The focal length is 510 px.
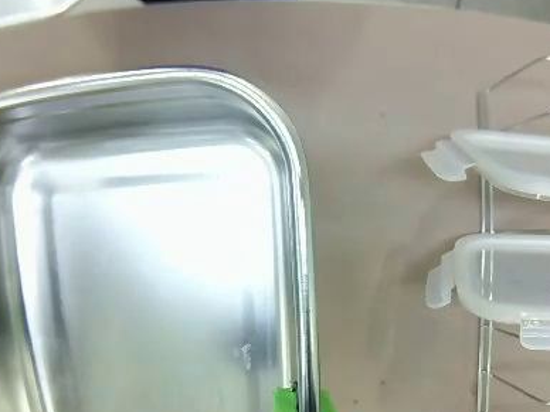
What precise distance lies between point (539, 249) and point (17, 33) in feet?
1.599

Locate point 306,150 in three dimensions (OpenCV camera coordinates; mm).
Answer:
(24, -43, 392)

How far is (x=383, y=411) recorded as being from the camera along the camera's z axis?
37.8cm

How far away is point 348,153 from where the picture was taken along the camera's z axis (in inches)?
15.42

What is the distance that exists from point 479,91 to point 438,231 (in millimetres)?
121

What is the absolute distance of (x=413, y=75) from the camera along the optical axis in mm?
394

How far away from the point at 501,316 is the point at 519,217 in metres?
0.157

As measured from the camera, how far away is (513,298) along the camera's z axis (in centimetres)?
37.6

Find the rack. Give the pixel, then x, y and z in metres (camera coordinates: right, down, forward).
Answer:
[536,407], at (0.223, 0.165, 0.372)

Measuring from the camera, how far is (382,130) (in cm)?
39.2

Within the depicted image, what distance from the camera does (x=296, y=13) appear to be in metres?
0.400

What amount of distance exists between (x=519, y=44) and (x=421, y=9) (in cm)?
8.9

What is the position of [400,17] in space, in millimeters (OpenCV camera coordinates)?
(102, -157, 398)

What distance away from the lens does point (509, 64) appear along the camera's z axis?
0.392m

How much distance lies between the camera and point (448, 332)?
1.247 feet
